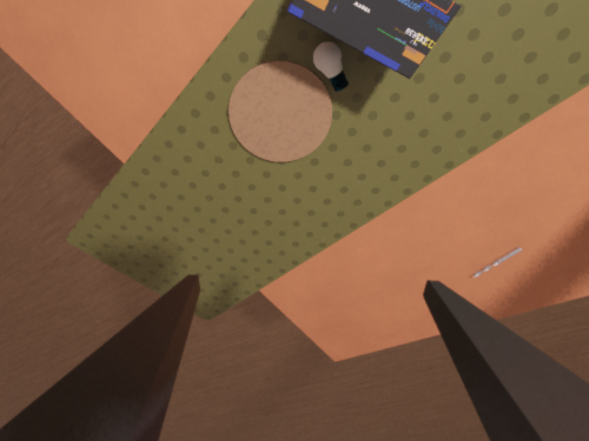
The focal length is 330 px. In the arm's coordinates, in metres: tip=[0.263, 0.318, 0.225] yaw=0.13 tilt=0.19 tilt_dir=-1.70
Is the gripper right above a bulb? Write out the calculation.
Bulb: pixel (331, 64)
Going straight down, the gripper lands at: (306, 77)
Gap right in the picture ≈ 0.016 m
Gap up in the picture ≈ 0.014 m
Picture right, in the arm's axes = (cos(yaw), sin(yaw)) = (cos(0.13), sin(0.13)) = (0.992, 0.130)
Picture up, in the arm's axes = (-sin(yaw), cos(yaw)) = (-0.130, 0.992)
Move = gap right × picture right + gap up × picture up = 0.016 × (0.992, 0.130) + 0.014 × (-0.130, 0.992) = (0.014, 0.016) m
Goal = tip + move = (0.263, 0.318) + (0.014, 0.016) = (0.277, 0.334) m
Distance to move = √(0.014² + 0.016²) = 0.021 m
Lined up (within 0.02 m)? 0.021 ≥ 0.02, so no
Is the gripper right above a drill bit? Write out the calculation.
Drill bit: pixel (498, 261)
Going straight down, the gripper lands at: (306, 77)
Gap right in the picture ≈ 0.218 m
Gap up in the picture ≈ -0.188 m
Picture right, in the arm's axes = (cos(yaw), sin(yaw)) = (cos(0.13), sin(0.13)) = (0.992, 0.130)
Picture up, in the arm's axes = (-sin(yaw), cos(yaw)) = (-0.130, 0.992)
Move = gap right × picture right + gap up × picture up = 0.218 × (0.992, 0.130) + (-0.188) × (-0.130, 0.992) = (0.241, -0.158) m
Goal = tip + move = (0.263, 0.318) + (0.241, -0.158) = (0.504, 0.160) m
Distance to move = √(0.241² + (-0.158)²) = 0.288 m
Lined up (within 0.02 m)? 0.288 ≥ 0.02, so no
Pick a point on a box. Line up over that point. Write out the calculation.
Box: pixel (370, 2)
Going straight down, the gripper lands at: (306, 77)
Gap right in the picture ≈ 0.031 m
Gap up in the picture ≈ 0.053 m
Picture right, in the arm's axes = (cos(yaw), sin(yaw)) = (cos(0.13), sin(0.13)) = (0.992, 0.130)
Picture up, in the arm's axes = (-sin(yaw), cos(yaw)) = (-0.130, 0.992)
Move = gap right × picture right + gap up × picture up = 0.031 × (0.992, 0.130) + 0.053 × (-0.130, 0.992) = (0.024, 0.057) m
Goal = tip + move = (0.263, 0.318) + (0.024, 0.057) = (0.287, 0.375) m
Distance to move = √(0.024² + 0.057²) = 0.062 m
Lined up before the move (within 0.02 m)? 0.062 ≥ 0.02, so no
